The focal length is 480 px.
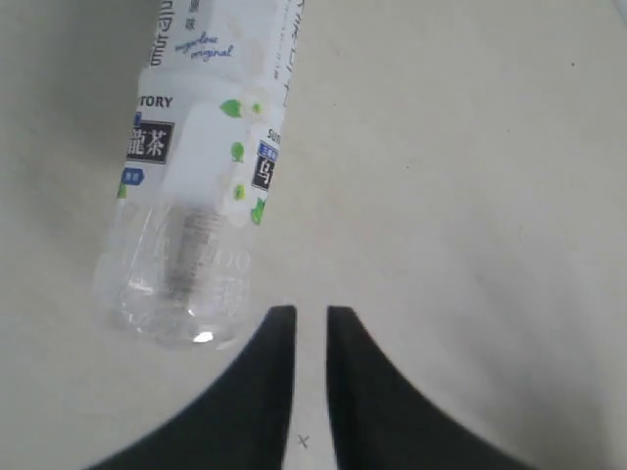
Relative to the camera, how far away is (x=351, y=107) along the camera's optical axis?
0.937ft

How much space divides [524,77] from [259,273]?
232 millimetres

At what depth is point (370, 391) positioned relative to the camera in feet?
0.26

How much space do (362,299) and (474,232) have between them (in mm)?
94

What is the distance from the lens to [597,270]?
372 millimetres

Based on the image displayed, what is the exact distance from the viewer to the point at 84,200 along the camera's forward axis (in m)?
0.23

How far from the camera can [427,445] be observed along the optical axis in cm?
6.4

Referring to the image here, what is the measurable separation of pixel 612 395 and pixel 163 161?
15.17 inches

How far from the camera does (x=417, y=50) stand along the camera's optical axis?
0.30 metres

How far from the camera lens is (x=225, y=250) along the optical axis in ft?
0.64

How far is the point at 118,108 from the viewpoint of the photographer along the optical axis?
0.769 feet

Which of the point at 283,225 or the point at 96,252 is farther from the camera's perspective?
the point at 283,225

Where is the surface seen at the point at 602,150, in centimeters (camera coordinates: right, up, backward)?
(22.2, 4.8, -37.3)

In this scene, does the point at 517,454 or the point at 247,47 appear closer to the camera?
the point at 247,47

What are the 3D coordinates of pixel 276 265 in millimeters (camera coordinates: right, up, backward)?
(-19, -29, -268)

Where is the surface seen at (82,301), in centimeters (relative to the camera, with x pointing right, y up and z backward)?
(-10.8, -4.1, -22.9)

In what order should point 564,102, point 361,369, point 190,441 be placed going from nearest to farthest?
point 190,441, point 361,369, point 564,102

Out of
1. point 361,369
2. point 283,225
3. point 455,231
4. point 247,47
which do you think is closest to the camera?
point 361,369

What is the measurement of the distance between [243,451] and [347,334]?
42mm

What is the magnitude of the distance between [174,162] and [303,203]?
0.10 metres

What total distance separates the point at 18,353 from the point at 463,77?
0.29 m

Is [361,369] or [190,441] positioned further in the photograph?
[361,369]

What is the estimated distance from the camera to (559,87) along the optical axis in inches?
13.93
